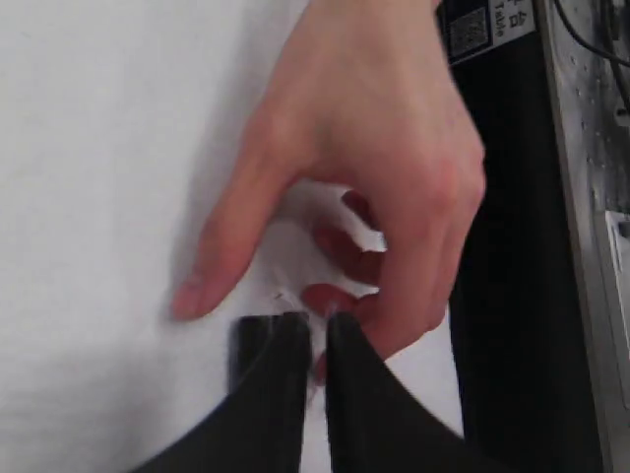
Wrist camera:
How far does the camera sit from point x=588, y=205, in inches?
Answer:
Approximately 11.2 inches.
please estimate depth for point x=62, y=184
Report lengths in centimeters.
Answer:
Its depth is about 14.5 centimeters.
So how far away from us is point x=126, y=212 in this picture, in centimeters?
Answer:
Roughly 15.7 centimeters from the viewpoint.
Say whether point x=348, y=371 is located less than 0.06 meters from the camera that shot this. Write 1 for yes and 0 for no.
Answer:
0
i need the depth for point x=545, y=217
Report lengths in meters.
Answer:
Somewhere near 0.288 meters.
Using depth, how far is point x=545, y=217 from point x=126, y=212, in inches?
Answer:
9.3 inches or so.
